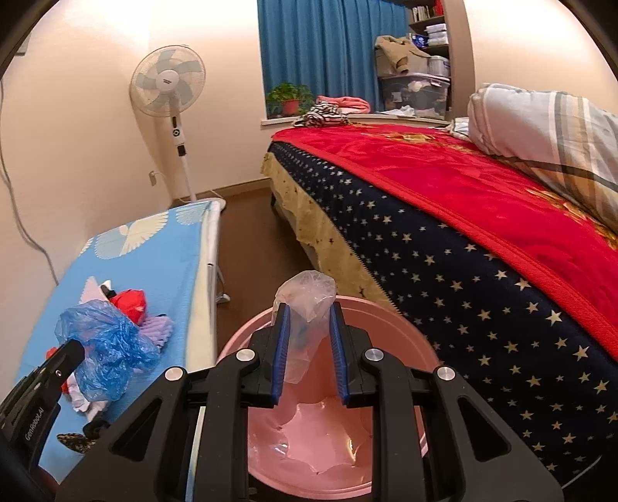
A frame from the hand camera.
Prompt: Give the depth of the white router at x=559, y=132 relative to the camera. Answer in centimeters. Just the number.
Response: Not in the image.

